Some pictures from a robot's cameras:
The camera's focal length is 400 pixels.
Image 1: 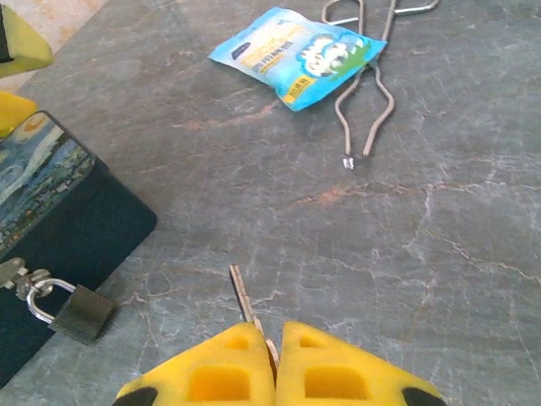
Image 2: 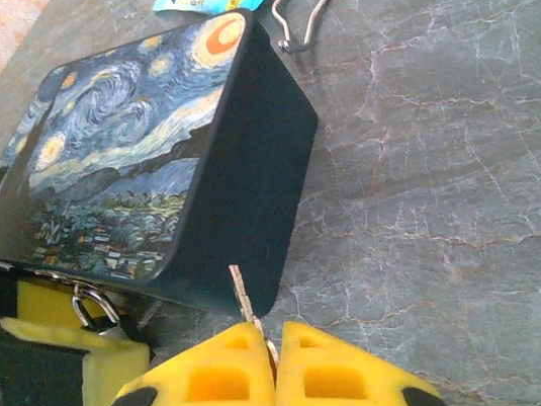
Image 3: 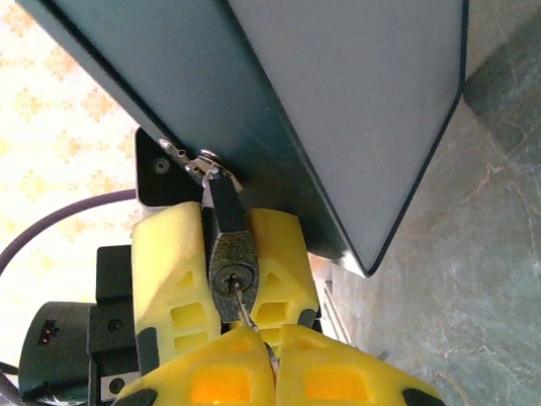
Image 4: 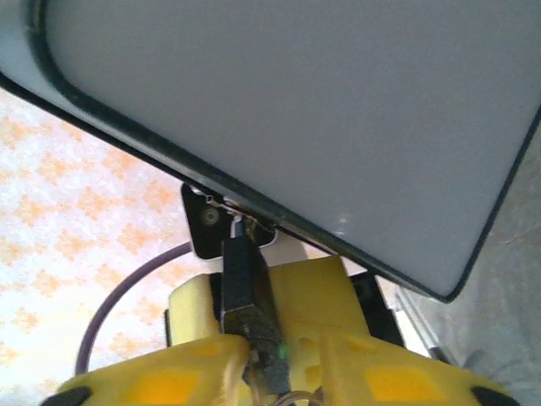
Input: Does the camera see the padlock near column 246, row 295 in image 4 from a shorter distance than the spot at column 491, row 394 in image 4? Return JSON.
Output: {"answer": false}
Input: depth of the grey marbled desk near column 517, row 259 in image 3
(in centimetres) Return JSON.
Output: {"answer_cm": 17.1}
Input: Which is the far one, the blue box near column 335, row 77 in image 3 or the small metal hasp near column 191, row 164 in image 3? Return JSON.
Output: {"answer": "small metal hasp"}
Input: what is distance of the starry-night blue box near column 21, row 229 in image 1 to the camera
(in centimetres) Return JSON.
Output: {"answer_cm": 24.3}
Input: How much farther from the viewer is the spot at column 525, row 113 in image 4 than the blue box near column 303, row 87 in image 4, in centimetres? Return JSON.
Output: {"answer_cm": 6.2}
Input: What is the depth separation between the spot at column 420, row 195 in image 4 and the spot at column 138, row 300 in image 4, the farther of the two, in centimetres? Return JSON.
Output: {"answer_cm": 62.3}
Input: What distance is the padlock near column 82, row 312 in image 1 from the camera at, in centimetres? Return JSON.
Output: {"answer_cm": 25.8}
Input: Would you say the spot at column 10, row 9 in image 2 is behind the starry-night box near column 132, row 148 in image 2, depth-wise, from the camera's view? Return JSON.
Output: {"answer": true}
